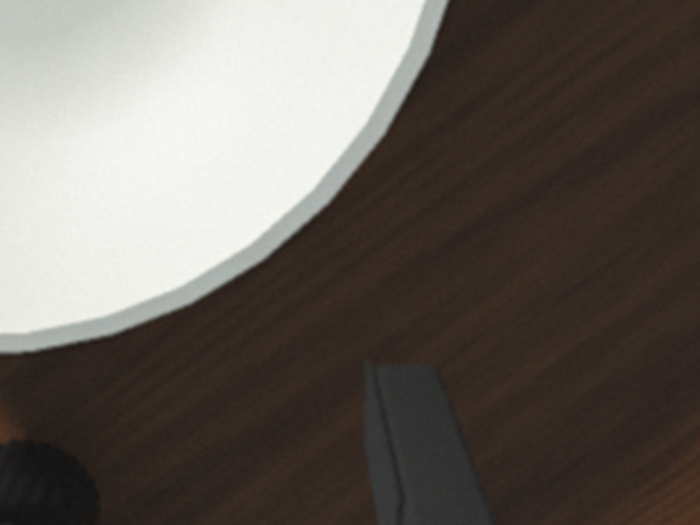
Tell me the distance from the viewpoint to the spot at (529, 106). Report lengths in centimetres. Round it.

Approximately 17 cm.

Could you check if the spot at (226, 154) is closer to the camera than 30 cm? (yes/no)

Yes.

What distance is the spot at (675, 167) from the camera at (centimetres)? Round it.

Approximately 17 cm.

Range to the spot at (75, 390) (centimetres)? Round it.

Approximately 18 cm.

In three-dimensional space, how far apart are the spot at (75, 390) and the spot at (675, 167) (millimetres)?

Approximately 117 mm.

